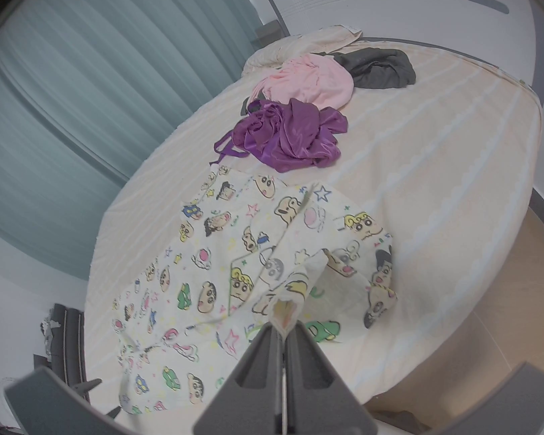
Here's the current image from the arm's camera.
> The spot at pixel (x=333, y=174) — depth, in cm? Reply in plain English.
The z-distance from the camera to the spot at pixel (x=333, y=174) is 26.6 cm.
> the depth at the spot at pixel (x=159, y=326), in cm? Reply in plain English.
The camera is separated from the spot at pixel (x=159, y=326) by 25.8 cm.
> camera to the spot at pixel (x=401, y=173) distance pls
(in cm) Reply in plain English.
The depth at the spot at pixel (x=401, y=173) is 20.8 cm.
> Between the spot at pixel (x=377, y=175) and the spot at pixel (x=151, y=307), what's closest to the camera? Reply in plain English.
Checking the spot at pixel (x=377, y=175) against the spot at pixel (x=151, y=307), the one with less depth is the spot at pixel (x=377, y=175).
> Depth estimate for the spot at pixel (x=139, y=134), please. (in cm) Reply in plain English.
The distance between the lens and the spot at pixel (x=139, y=134) is 112.5 cm.
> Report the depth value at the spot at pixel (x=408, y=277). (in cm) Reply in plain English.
Looking through the camera, the spot at pixel (x=408, y=277) is about 14.6 cm away.
